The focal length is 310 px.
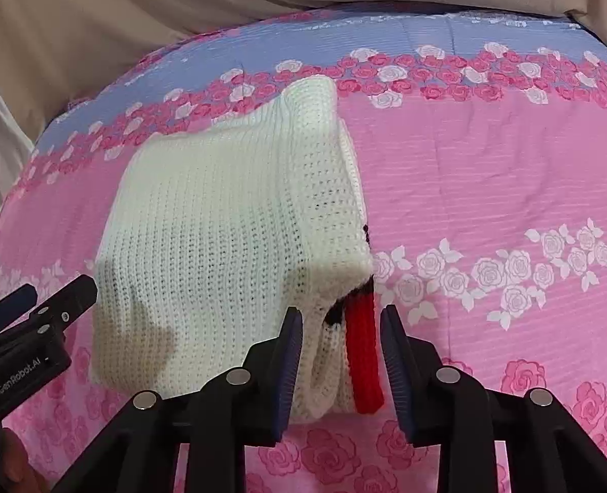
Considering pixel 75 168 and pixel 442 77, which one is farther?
pixel 75 168

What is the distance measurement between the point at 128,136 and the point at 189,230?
319 mm

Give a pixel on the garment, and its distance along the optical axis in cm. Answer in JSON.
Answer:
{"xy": [234, 234], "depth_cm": 20.1}

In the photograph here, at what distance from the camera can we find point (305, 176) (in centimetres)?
19.4

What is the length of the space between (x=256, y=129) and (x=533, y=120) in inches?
11.30

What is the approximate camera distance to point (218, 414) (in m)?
0.07

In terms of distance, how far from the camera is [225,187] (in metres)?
0.22

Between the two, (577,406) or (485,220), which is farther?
(485,220)

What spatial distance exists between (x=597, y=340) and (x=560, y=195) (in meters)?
0.13

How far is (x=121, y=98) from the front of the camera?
497 millimetres

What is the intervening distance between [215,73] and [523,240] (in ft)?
1.54

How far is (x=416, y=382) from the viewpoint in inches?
3.01

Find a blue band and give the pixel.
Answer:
(388, 39)

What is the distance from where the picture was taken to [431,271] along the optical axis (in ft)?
0.70

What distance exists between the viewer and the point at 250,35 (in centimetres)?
47.6

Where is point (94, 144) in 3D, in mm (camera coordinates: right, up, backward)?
(-372, 173, -437)

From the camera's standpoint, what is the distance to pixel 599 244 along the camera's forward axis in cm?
17.7

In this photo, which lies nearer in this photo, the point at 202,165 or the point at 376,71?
the point at 202,165

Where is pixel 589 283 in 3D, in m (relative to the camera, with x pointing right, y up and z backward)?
(0.223, -0.032, -0.168)
